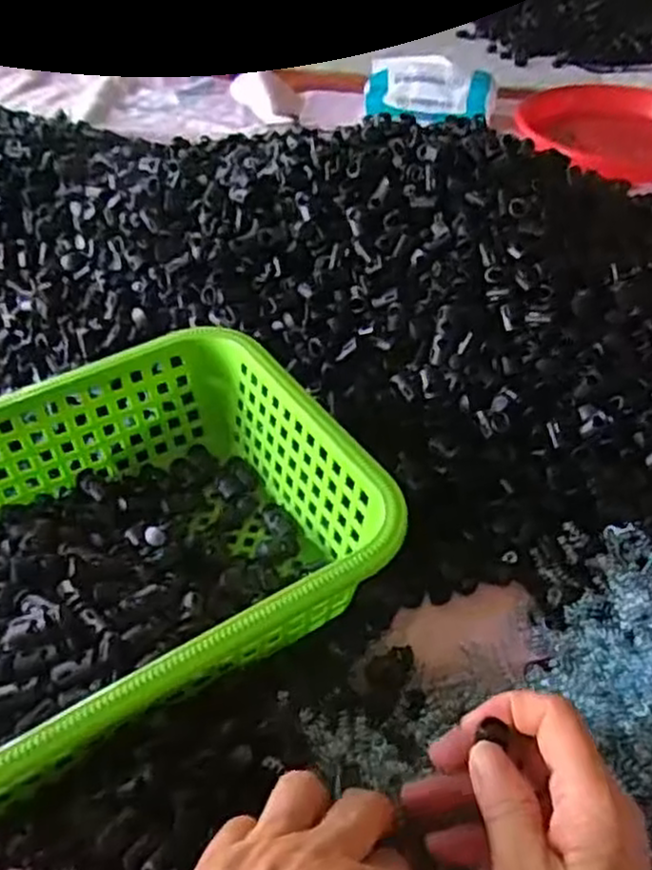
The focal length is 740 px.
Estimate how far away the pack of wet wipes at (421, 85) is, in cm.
93.4
